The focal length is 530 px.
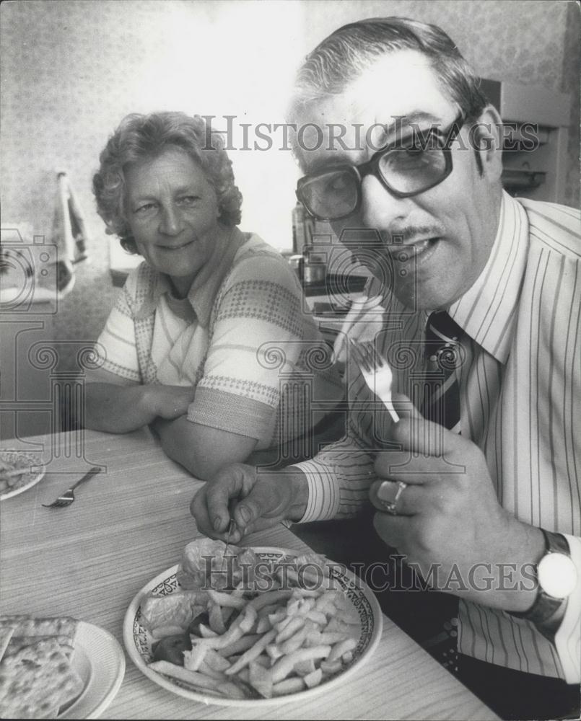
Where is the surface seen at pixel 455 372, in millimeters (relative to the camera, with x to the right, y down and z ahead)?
(230, 17, 734)

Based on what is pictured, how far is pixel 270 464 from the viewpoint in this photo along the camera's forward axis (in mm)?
841

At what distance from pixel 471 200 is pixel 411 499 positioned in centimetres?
37

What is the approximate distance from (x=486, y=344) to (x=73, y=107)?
64cm

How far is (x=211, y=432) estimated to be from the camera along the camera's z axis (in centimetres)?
83

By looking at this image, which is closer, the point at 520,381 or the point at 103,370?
the point at 520,381

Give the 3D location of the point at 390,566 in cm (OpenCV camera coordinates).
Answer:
(14, 30, 76)

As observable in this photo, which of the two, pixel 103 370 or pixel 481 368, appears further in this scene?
pixel 103 370

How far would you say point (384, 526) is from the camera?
23.0 inches

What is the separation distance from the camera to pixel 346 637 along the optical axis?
1.73 feet

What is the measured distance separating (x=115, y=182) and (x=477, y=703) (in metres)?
0.74

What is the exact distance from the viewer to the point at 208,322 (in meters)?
0.84

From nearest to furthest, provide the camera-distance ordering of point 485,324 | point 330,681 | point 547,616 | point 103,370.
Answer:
point 330,681
point 547,616
point 485,324
point 103,370

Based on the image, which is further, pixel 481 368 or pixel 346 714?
pixel 481 368

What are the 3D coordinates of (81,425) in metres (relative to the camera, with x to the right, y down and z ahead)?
(-0.39, 0.12, 0.99)

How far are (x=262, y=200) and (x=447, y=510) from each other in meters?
0.46

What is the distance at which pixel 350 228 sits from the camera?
0.68 metres

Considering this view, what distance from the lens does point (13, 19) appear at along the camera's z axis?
702 mm

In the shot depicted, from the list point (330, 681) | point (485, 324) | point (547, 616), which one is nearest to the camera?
point (330, 681)

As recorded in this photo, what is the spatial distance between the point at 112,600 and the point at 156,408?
1.12 feet

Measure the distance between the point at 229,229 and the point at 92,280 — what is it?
23cm

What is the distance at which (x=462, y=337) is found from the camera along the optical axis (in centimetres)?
73

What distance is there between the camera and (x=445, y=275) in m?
0.69
